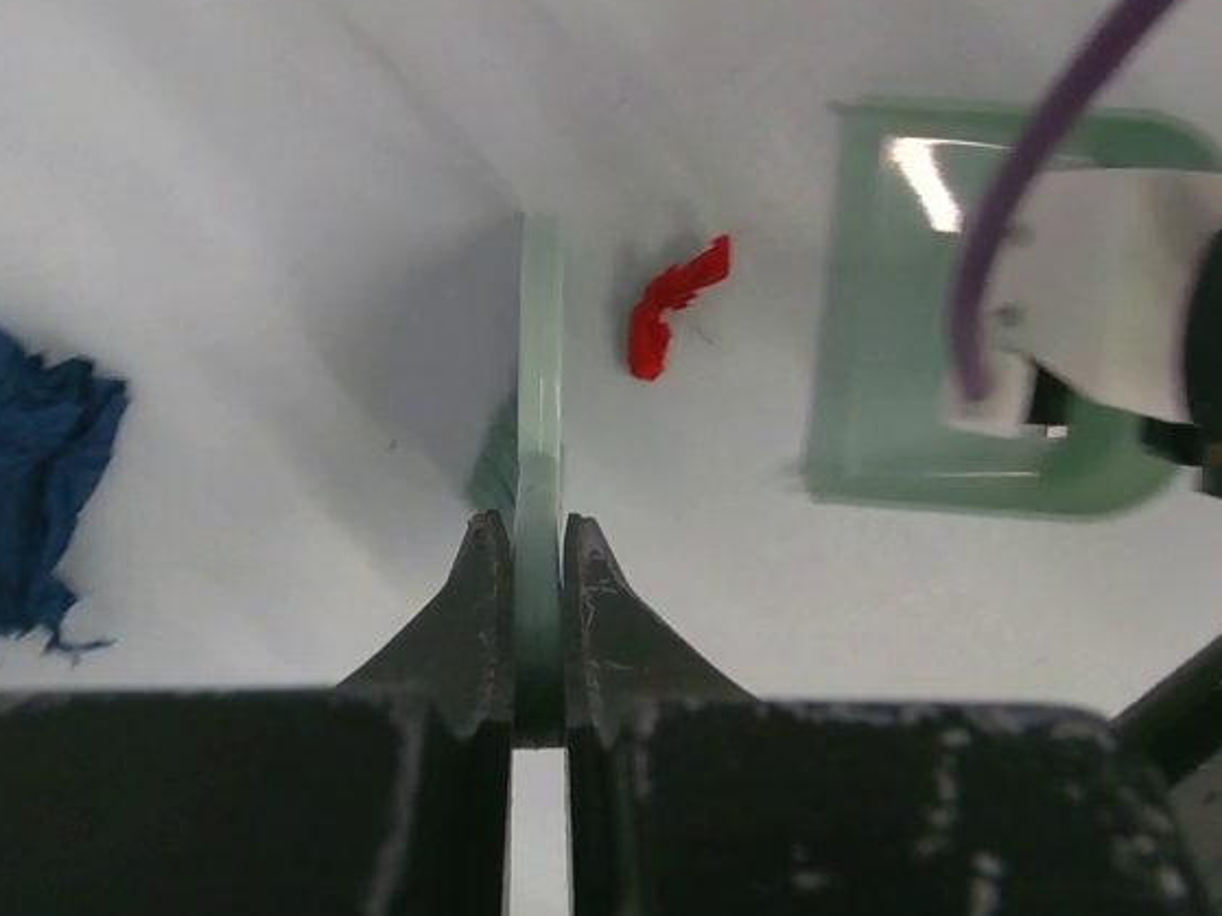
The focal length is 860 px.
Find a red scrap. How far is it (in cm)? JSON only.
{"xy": [674, 285], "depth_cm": 30.0}
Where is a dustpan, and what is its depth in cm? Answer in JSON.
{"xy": [919, 160], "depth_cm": 30.8}
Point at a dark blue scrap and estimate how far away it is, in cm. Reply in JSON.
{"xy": [9, 460], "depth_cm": 28.2}
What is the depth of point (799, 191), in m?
0.306
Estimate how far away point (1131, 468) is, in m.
0.336
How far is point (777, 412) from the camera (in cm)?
31.8
